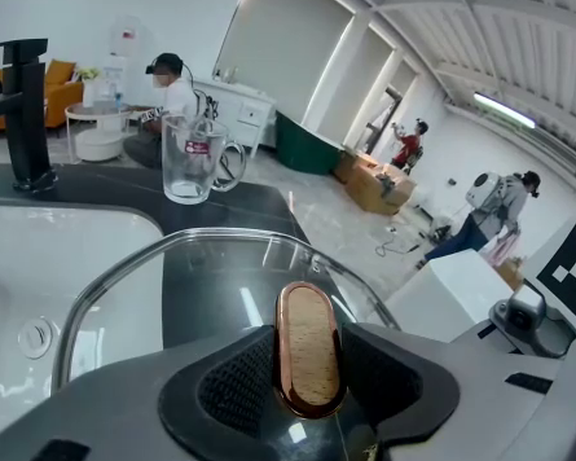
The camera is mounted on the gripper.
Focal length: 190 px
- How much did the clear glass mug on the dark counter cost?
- Can't tell from the photo
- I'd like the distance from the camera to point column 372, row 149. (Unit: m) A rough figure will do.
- approximately 3.6 m
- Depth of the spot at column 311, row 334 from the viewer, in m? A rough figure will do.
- approximately 0.1 m
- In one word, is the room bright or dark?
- Bright
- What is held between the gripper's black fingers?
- An oval wooden handle with copper-coloured trim
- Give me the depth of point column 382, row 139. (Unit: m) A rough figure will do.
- approximately 3.5 m
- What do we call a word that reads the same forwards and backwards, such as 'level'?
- A word that reads the same in both directions is called a palindrome.
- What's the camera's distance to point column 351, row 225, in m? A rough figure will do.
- approximately 2.1 m
